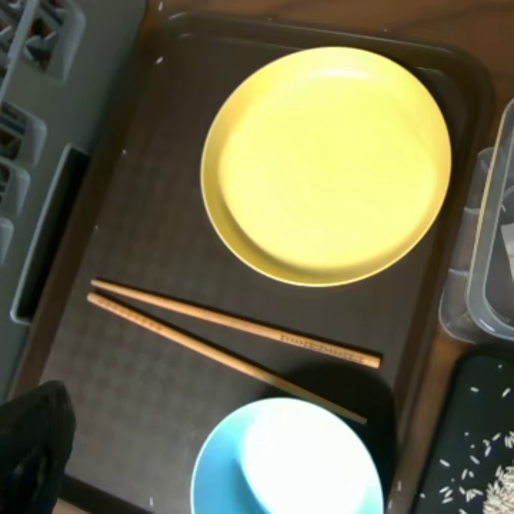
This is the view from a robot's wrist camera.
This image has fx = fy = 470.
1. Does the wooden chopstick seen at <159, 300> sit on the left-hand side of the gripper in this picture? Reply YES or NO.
YES
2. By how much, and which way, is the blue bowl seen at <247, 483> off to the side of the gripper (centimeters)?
left: 3.5 cm
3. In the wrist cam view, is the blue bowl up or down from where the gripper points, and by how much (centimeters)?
down: 21.1 cm
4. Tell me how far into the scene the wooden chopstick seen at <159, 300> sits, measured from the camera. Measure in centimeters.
about 37.0 cm
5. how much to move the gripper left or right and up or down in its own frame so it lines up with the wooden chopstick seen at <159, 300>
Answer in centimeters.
left: 11.1 cm, down: 11.6 cm
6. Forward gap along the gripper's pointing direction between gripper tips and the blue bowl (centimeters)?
about 15.8 cm
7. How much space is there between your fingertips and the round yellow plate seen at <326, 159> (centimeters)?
about 28.9 cm
